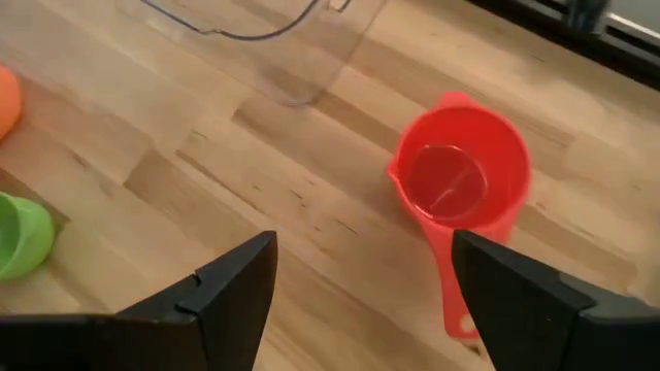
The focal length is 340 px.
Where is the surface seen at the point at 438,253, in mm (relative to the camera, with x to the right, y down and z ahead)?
(59, 37, 189)

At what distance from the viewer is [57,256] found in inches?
10.20

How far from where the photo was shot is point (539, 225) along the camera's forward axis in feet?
0.775

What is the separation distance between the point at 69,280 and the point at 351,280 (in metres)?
0.218

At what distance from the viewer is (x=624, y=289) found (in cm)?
22.5

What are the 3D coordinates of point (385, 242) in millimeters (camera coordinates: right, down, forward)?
(36, 40, 242)

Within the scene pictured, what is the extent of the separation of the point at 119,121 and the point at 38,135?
7.2cm

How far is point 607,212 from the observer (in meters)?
0.234

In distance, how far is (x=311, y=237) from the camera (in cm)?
24.7

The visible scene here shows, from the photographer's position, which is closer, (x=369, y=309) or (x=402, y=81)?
(x=369, y=309)

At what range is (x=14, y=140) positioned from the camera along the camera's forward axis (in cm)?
28.0

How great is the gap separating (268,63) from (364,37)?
8.1 centimetres

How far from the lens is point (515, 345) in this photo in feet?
0.244

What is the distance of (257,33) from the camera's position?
28.0 centimetres

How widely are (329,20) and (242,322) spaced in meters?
0.263
